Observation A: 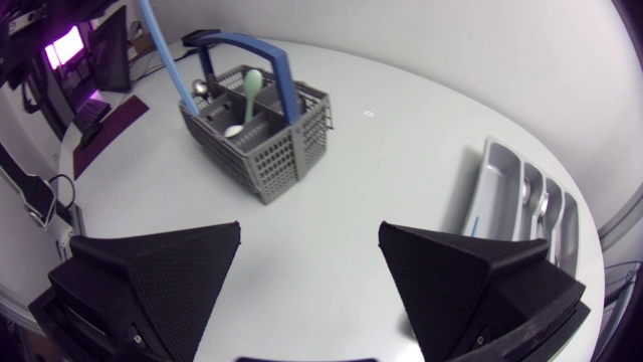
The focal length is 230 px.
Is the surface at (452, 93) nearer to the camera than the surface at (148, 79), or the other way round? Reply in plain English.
The closer one is the surface at (452, 93).
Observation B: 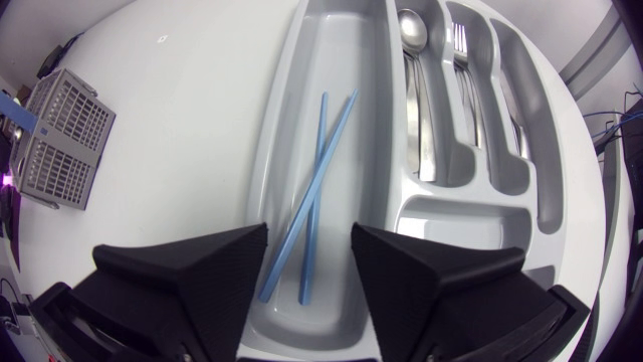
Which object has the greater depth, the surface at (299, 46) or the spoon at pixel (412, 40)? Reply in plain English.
I'd go with the spoon at pixel (412, 40).
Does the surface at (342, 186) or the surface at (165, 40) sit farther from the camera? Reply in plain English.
I'd go with the surface at (165, 40).
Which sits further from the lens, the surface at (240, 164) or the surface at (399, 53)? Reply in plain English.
The surface at (240, 164), it's more distant.
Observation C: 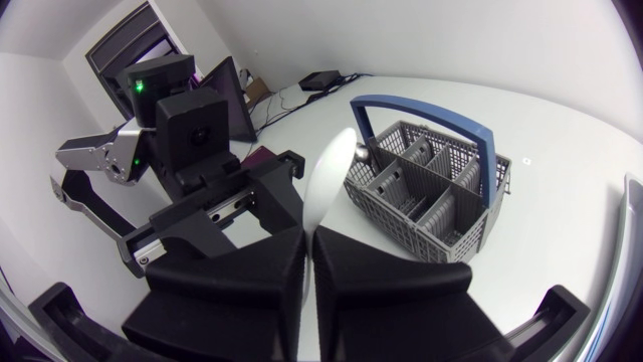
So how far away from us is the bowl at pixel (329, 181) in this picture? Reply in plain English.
Roughly 9.2 cm.
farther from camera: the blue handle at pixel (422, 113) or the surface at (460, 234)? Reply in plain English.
The surface at (460, 234) is farther.
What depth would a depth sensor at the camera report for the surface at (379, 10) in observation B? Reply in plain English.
About 20.1 cm.
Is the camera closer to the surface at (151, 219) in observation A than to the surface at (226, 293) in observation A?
No
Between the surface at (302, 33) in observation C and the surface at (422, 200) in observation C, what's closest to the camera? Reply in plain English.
The surface at (422, 200) in observation C is the nearer one.
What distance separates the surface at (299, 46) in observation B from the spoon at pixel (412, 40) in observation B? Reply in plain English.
The distance is about 13.0 cm.
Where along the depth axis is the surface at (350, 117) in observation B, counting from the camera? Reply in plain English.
Maybe 19.4 cm.
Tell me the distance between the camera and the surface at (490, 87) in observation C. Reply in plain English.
The depth is 47.9 cm.
